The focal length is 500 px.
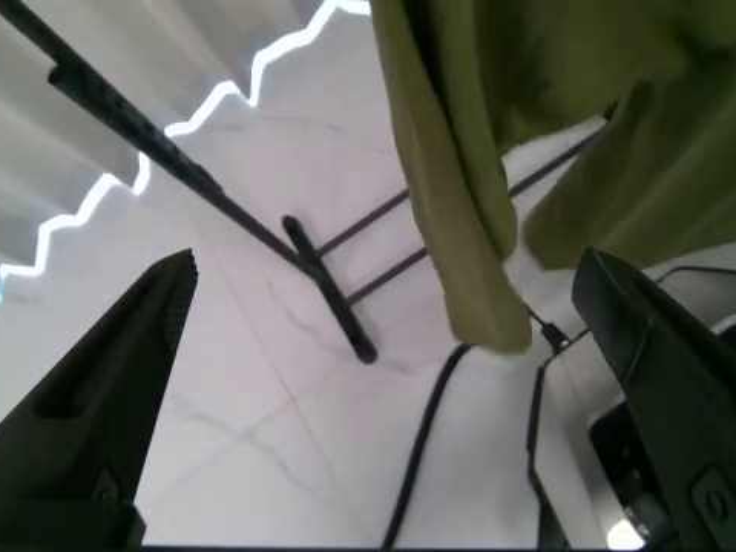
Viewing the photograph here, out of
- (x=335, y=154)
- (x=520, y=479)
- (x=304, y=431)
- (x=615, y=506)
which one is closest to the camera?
(x=615, y=506)

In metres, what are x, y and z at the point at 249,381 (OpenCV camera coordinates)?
(-0.270, 0.238, 1.110)

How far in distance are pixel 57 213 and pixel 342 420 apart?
1009 millimetres

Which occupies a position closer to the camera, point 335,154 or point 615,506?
point 615,506

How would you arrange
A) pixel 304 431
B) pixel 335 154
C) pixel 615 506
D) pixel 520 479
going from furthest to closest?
pixel 335 154 → pixel 304 431 → pixel 520 479 → pixel 615 506

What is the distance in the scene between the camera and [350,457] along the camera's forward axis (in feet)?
3.287

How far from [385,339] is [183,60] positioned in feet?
2.880

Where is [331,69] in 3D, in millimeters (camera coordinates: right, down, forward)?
(-97, -545, 1311)

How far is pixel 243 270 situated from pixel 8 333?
0.724m

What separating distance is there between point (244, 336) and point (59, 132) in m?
0.658

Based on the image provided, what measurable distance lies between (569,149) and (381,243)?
1.456ft

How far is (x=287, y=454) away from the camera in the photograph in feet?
3.404

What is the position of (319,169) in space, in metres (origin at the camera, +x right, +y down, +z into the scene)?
(-0.122, -0.263, 1.228)

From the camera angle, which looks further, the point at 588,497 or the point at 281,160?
the point at 281,160

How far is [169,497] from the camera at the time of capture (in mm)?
1068

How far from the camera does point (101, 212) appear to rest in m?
1.362

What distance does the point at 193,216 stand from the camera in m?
1.283

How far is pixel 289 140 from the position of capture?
1.277 metres

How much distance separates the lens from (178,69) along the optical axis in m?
1.258

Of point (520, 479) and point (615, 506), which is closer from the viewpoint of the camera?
point (615, 506)

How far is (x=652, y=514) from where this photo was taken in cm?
63.4

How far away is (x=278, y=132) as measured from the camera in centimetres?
129.2

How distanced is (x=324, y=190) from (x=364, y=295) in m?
0.289
